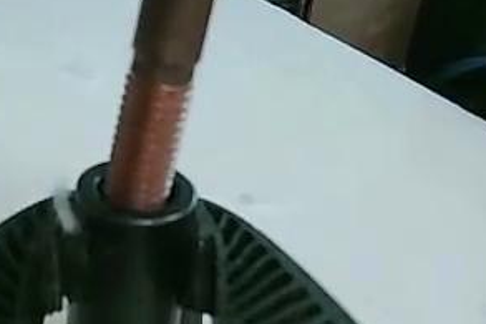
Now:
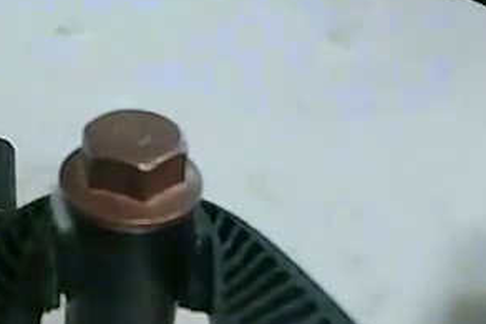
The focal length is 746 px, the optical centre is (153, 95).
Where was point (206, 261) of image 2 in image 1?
on the gripper
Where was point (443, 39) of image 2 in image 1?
out of view
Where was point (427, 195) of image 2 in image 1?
out of view
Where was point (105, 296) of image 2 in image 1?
on the gripper
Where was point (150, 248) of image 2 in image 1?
on the gripper
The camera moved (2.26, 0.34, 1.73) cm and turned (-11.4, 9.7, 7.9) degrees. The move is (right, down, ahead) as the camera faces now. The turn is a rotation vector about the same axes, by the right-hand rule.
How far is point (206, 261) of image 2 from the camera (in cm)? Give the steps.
In image 1: it moves with the camera, so can't triangulate
Depth by eye: about 11.8 cm
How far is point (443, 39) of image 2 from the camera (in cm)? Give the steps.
In image 1: out of view, so can't triangulate
Depth by eye: about 39.0 cm
